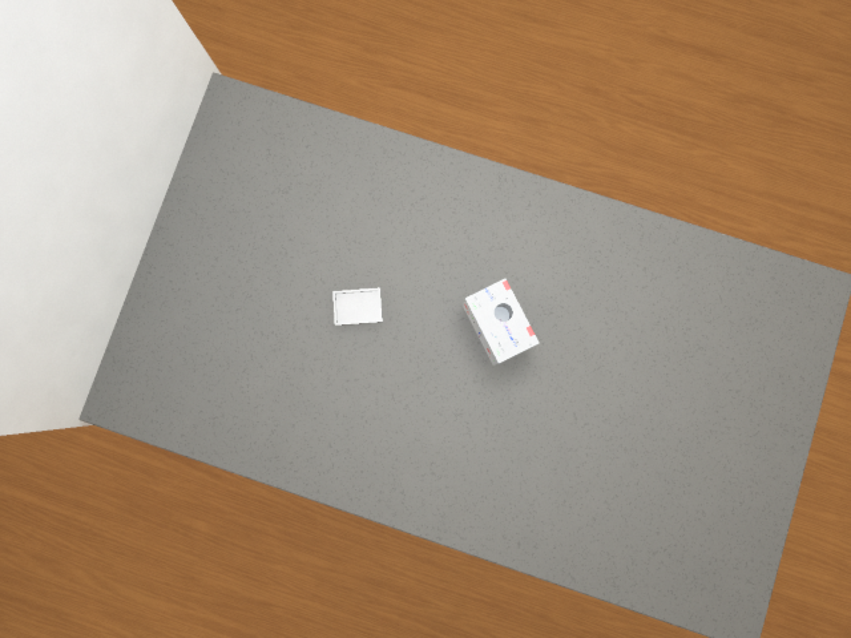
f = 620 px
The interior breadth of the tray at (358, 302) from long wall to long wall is 1.6in.
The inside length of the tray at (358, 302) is 2.4in.
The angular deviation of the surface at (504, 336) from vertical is 90 deg.
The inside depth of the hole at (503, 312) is 1.5in.
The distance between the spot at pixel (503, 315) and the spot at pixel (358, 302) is 8.0in.
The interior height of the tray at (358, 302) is 0.3in.
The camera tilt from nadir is 6 deg.
